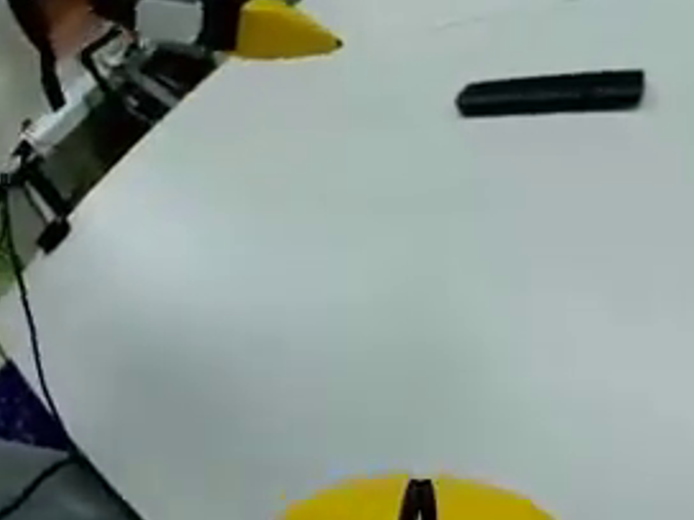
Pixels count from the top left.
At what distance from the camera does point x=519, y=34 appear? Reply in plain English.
The distance from the camera to point x=519, y=34 is 18.7 inches.
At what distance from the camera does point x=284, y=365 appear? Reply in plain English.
The distance from the camera to point x=284, y=365 is 12.7 inches.
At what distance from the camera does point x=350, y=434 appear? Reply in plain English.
The distance from the camera to point x=350, y=434 is 10.4 inches.
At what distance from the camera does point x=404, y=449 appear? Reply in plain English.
The distance from the camera to point x=404, y=449 is 9.6 inches.
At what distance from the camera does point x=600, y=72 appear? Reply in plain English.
The distance from the camera to point x=600, y=72 is 13.6 inches.
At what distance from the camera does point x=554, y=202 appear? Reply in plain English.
The distance from the camera to point x=554, y=202 is 11.9 inches.
